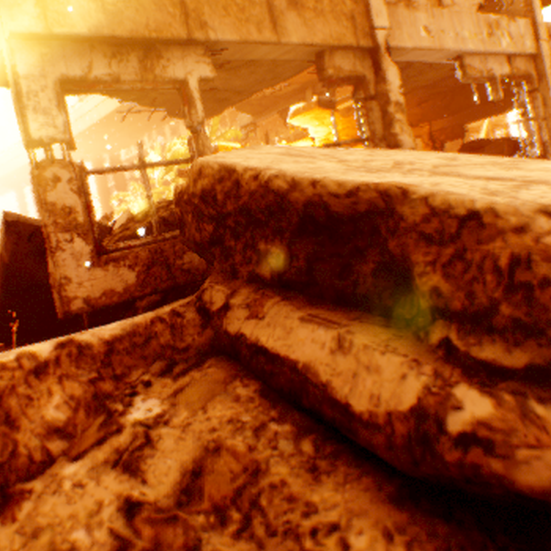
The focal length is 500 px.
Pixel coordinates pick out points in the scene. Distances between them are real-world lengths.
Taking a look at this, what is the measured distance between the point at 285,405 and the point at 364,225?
3.59 ft

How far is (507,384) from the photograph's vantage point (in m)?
2.22

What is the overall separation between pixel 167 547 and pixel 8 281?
4.56 metres

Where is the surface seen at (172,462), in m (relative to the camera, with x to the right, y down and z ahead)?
(-0.55, 0.95, 2.64)

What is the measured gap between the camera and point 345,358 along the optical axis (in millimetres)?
2664

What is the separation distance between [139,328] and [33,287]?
134 inches

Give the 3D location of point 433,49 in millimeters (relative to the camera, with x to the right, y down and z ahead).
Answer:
(2341, -3446, 7805)

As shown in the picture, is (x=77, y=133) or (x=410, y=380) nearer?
(x=410, y=380)

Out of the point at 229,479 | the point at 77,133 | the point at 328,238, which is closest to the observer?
the point at 229,479

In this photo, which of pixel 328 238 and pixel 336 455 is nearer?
pixel 336 455

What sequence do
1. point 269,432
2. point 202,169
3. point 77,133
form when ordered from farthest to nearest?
point 77,133 > point 202,169 > point 269,432

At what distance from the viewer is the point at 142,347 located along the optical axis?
342cm

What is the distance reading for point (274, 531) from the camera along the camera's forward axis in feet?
8.05

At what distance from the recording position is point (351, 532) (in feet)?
7.63

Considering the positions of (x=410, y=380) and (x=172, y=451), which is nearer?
(x=410, y=380)

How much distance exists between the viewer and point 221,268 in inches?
148

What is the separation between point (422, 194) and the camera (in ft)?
8.44

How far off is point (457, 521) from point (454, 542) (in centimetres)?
10

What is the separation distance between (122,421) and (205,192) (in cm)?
168

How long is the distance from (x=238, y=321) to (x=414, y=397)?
131 centimetres

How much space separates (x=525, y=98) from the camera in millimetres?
10320

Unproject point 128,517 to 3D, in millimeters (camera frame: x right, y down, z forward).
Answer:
(-714, 1141, 2426)

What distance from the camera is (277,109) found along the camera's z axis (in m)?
22.7
